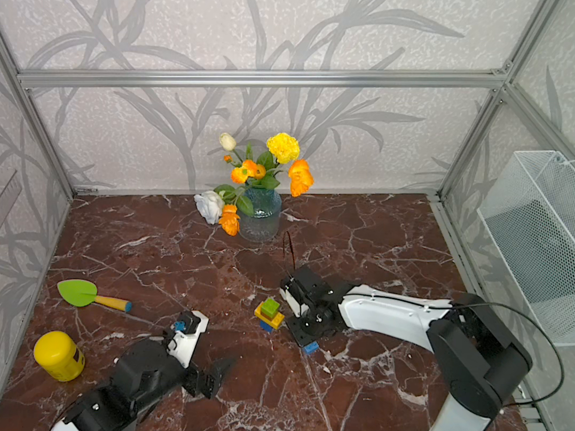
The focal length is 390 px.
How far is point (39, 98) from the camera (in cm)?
101.7
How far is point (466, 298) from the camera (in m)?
0.52
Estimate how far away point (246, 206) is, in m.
0.90
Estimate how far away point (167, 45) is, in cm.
92.2
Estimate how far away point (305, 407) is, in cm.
83.4
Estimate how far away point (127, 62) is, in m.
0.95
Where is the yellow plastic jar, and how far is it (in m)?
(56, 352), 0.799 m
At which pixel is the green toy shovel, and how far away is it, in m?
(77, 292), 1.004 m
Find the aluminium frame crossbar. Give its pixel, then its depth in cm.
(23, 80), 95.0 cm
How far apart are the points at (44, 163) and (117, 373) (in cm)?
77.8
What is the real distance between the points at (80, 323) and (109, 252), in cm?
21.7
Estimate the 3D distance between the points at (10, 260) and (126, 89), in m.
0.52
